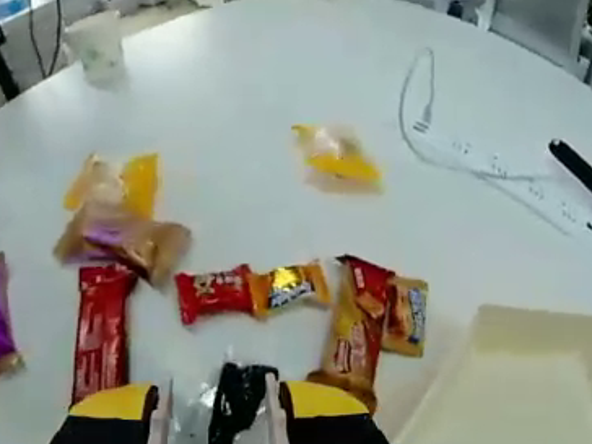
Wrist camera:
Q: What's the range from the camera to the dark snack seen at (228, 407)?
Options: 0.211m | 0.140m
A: 0.140m
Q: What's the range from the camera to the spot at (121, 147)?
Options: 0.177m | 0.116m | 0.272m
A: 0.272m
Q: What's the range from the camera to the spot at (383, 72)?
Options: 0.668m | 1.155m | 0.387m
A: 0.387m
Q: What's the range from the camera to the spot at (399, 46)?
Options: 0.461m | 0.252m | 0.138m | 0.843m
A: 0.461m
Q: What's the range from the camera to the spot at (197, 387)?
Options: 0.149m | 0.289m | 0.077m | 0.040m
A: 0.149m
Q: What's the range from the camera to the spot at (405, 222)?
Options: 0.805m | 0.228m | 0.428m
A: 0.228m
